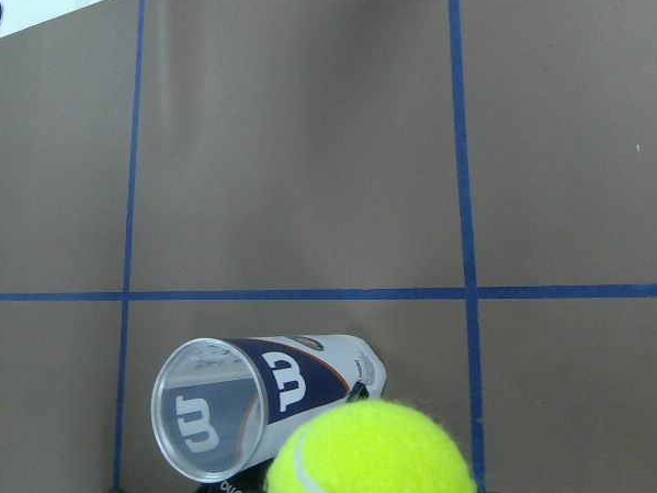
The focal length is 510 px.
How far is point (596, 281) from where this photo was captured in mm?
394

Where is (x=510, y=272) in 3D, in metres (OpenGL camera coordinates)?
(0.151, -0.022, -0.421)

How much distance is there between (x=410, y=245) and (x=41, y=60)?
0.63 metres

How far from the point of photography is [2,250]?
71.9 centimetres

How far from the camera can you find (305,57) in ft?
1.75

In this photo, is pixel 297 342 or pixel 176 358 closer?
pixel 176 358

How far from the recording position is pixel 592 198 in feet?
1.32

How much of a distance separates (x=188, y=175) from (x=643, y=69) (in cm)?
45.7

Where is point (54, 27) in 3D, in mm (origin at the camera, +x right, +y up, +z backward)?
(-399, 318, -728)

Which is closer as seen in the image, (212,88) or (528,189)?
(528,189)

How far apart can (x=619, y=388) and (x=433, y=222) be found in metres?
0.19

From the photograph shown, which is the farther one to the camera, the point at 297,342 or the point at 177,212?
the point at 177,212

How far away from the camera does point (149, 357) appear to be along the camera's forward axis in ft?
1.90

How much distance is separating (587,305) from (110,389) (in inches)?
20.37

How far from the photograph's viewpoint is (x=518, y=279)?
41.8cm

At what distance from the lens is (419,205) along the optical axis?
1.515ft

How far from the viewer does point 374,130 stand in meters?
0.49

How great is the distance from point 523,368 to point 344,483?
0.32 metres

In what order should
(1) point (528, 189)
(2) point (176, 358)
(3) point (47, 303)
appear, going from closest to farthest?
1. (2) point (176, 358)
2. (1) point (528, 189)
3. (3) point (47, 303)

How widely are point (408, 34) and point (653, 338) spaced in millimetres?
336

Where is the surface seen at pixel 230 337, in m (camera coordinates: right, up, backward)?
(-0.103, -0.096, -0.535)

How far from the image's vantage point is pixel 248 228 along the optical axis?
21.31 inches

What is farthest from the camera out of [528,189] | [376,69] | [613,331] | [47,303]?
[47,303]
